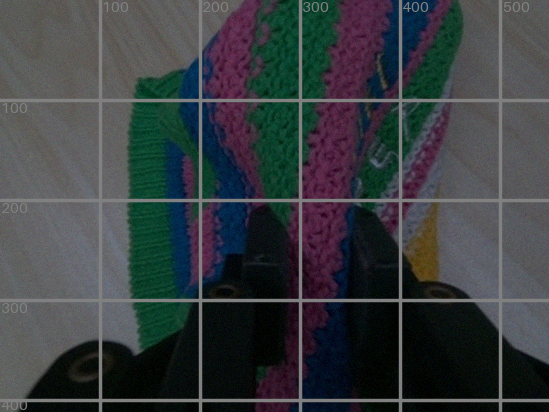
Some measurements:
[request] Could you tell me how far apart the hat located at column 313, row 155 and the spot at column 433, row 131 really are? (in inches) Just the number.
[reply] 1.8
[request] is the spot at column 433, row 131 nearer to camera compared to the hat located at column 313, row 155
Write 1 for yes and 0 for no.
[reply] 0
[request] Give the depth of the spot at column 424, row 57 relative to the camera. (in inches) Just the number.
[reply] 4.3
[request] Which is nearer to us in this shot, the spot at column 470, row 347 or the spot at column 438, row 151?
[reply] spot at column 470, row 347
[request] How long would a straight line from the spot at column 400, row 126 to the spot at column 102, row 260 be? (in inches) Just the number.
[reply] 4.7
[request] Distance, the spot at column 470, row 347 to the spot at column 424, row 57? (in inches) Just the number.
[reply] 3.3
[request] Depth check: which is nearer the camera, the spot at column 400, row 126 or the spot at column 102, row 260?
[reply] spot at column 400, row 126
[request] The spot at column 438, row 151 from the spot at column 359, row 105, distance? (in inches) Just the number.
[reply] 1.4
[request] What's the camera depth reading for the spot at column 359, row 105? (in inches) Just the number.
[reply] 3.6
